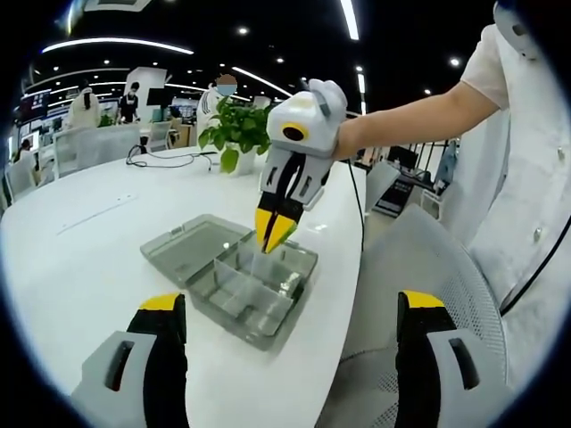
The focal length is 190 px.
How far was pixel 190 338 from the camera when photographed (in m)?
0.155

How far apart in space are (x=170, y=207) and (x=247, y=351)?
14.71 inches

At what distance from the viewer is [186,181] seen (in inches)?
21.75

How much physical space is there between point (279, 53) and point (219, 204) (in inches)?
179.15

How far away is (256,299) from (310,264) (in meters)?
0.098

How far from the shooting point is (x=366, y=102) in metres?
4.414

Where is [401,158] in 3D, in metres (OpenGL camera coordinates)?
(2.006, 0.984, -2.838)

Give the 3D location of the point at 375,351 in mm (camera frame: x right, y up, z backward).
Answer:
(107, -173, -170)

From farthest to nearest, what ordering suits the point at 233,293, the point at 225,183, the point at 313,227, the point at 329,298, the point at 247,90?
the point at 247,90
the point at 225,183
the point at 313,227
the point at 329,298
the point at 233,293

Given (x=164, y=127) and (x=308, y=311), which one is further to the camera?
(x=164, y=127)

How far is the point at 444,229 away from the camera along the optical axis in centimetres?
22.0

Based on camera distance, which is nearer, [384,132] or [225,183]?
[384,132]

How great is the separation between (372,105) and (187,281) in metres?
5.939

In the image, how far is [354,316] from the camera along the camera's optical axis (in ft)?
0.798

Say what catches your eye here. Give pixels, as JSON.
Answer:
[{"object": "box", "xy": [201, 290]}]

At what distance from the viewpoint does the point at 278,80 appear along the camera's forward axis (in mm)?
4399

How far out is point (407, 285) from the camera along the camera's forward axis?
21.9cm

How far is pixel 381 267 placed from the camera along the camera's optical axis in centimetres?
30.0
